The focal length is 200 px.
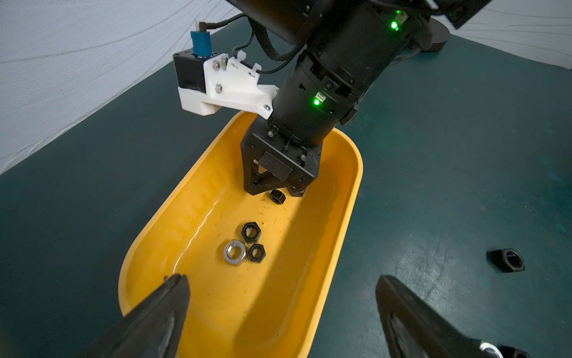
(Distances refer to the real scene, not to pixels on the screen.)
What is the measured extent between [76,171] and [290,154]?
30.7 cm

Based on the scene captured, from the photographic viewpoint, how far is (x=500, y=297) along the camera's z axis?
8.83 inches

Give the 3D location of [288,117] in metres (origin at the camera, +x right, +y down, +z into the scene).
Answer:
(0.005, -0.043, 0.165)

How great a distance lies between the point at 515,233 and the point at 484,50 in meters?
0.44

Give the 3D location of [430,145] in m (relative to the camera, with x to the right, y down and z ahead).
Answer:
(0.240, -0.041, 0.324)

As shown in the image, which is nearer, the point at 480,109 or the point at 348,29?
the point at 348,29

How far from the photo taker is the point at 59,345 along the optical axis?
0.19 m

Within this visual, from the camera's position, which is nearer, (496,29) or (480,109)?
(480,109)

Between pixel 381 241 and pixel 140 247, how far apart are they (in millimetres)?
256

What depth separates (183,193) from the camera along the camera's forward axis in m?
0.20

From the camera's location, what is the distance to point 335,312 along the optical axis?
20.9cm

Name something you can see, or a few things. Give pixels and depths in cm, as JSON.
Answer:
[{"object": "silver nut", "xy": [235, 252], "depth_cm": 22.7}, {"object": "black nut", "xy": [277, 197], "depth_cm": 24.9}]

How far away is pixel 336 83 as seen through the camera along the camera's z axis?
13.8 centimetres

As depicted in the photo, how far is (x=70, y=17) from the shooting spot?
0.851ft

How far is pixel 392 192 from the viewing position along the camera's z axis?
280mm

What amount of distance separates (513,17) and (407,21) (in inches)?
24.72

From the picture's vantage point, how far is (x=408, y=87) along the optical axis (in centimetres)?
39.1

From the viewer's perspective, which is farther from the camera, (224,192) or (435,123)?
(435,123)
